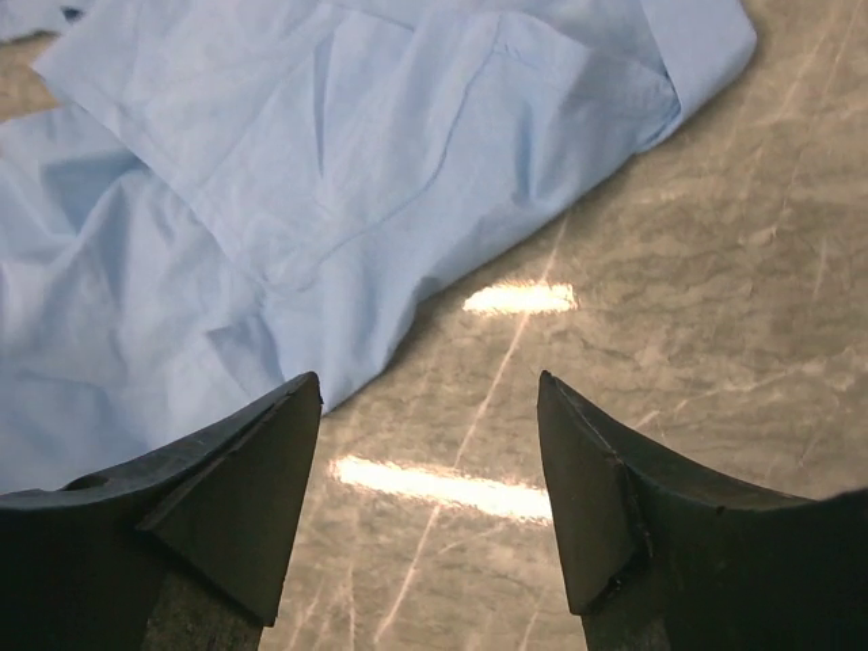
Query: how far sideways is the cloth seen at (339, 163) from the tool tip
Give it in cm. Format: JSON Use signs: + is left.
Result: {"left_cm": 6.6}
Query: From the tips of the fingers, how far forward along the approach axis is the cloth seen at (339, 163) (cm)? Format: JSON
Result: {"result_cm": 22.2}
